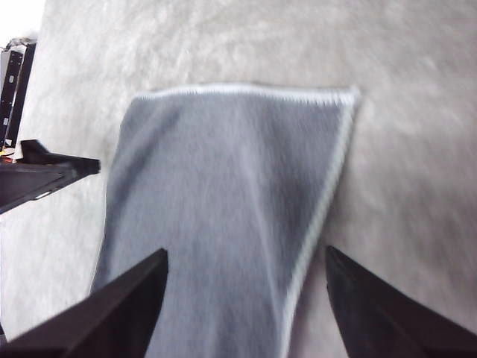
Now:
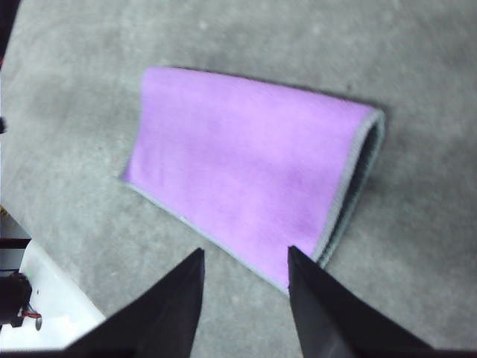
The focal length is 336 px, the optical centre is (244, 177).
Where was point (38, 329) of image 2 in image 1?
out of view
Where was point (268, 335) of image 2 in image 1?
out of view
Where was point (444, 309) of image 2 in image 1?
out of view
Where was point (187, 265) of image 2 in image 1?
on the gripper
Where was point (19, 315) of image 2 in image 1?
out of view
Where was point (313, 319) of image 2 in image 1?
on the gripper
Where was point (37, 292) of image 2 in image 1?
out of view
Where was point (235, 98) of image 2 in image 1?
hidden
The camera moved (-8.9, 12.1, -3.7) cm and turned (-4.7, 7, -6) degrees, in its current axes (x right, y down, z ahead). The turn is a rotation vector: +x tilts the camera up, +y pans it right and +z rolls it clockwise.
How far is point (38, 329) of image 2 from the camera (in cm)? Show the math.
Same point in image 1: out of view, so can't triangulate
Depth: about 42.0 cm
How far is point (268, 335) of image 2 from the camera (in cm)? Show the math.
Same point in image 1: out of view, so can't triangulate
Depth: about 22.6 cm
